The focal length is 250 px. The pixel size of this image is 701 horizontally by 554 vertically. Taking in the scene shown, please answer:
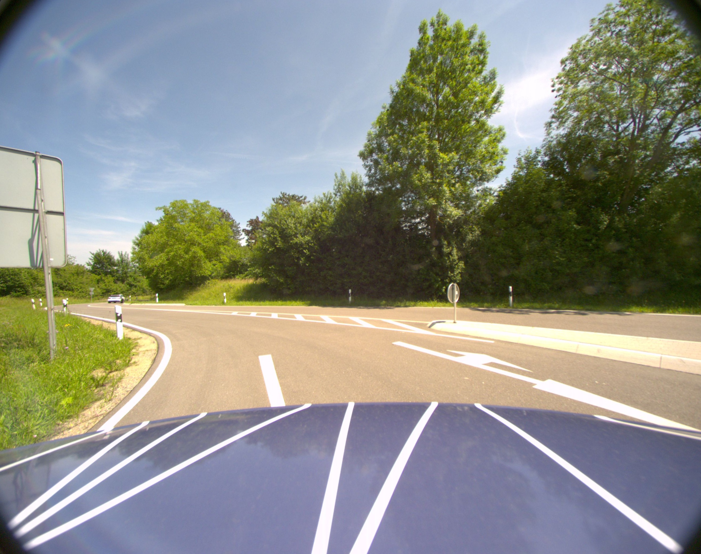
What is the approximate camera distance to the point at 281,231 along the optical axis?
23.3 m

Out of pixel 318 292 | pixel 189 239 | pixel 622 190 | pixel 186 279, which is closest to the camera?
pixel 622 190

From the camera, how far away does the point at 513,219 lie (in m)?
14.3

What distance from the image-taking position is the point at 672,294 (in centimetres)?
1114

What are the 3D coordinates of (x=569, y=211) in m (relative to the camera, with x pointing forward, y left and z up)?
(14.00, -12.38, 3.88)

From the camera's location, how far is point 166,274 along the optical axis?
36393 millimetres

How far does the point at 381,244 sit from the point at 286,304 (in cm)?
816

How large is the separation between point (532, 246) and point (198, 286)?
34.6 metres

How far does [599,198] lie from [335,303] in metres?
15.5

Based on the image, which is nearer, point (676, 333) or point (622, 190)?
point (676, 333)

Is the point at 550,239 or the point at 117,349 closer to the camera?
the point at 117,349

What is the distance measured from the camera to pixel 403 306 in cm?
1442

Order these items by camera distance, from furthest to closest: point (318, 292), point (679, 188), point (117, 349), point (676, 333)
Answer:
1. point (318, 292)
2. point (679, 188)
3. point (676, 333)
4. point (117, 349)

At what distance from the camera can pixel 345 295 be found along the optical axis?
797 inches

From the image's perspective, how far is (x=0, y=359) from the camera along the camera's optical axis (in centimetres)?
503

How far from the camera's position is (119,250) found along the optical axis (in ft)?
205

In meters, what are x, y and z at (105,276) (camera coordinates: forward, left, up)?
(57.40, 57.44, 0.66)

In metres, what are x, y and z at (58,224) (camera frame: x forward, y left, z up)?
(5.65, 6.74, 1.27)

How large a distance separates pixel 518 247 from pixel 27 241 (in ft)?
63.0

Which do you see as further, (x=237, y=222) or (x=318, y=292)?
(x=237, y=222)

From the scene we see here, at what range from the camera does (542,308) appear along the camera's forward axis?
38.0 feet

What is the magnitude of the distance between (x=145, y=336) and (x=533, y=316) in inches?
561

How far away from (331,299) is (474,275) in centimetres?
1052
